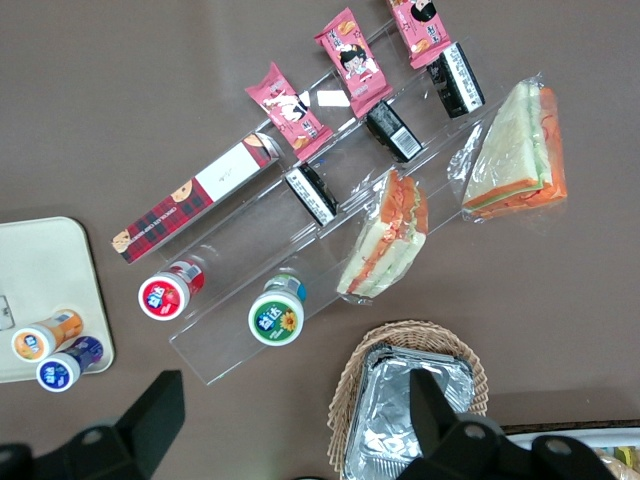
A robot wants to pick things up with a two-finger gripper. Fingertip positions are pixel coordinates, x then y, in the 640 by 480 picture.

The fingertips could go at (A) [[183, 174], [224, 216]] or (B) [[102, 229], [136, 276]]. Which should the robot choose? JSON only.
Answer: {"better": "A", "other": "slips"}

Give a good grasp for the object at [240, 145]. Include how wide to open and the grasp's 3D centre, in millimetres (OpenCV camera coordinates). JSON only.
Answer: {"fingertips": [[183, 180], [212, 219]], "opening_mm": 64, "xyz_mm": [-168, -54, 512]}

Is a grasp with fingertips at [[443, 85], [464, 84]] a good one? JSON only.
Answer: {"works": false, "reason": "too_narrow"}

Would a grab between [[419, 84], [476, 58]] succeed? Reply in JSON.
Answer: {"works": true}

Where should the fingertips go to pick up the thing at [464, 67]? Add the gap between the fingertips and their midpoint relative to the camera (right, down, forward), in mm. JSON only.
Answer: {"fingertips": [[428, 89], [479, 81]], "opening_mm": 60, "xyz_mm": [151, -182, 448]}

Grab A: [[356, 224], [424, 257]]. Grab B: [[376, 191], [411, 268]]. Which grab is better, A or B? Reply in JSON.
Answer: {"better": "A", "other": "slips"}

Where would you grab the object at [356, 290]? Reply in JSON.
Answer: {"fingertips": [[351, 236], [420, 265]]}

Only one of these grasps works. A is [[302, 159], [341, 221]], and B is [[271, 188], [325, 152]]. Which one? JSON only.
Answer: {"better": "B", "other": "blocked"}

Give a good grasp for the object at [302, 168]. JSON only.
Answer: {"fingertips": [[298, 208], [333, 181]]}

